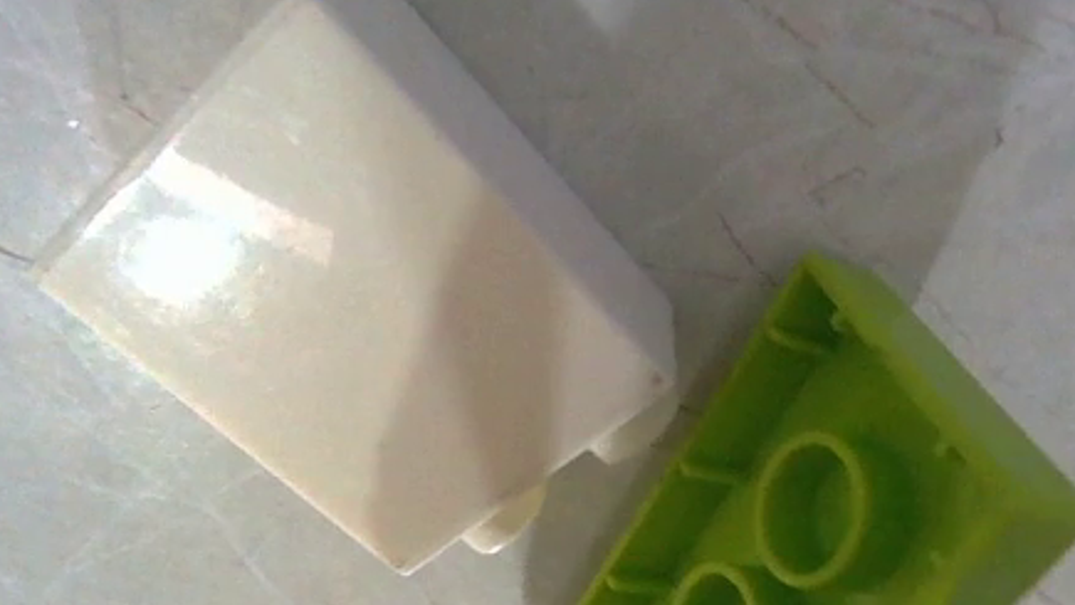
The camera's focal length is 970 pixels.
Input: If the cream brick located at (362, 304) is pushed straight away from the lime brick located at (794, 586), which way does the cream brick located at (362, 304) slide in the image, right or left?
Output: Left
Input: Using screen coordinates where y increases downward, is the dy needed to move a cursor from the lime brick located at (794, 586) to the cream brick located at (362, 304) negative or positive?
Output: Negative
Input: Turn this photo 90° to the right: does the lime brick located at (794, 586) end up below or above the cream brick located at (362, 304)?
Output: Below
